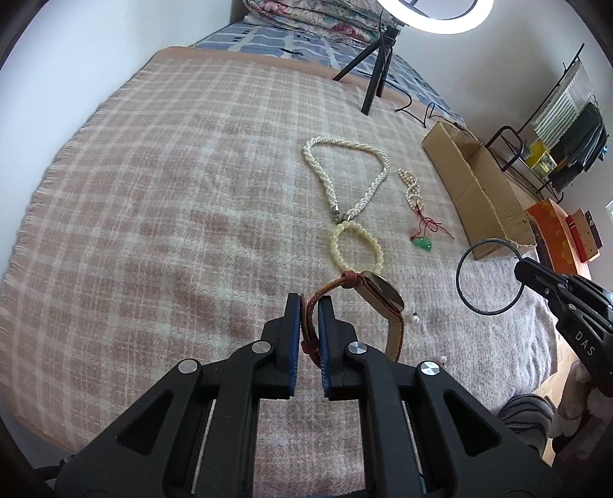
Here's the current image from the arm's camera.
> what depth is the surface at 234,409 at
1.9 in
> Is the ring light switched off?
No, it's lit.
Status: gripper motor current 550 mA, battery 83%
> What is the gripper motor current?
The gripper motor current is 550 mA.
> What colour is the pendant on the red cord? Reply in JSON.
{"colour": "green"}
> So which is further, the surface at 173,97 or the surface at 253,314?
the surface at 173,97
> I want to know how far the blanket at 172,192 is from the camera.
8.0 in
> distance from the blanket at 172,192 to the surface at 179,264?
3.1 in
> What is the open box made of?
Brown cardboard
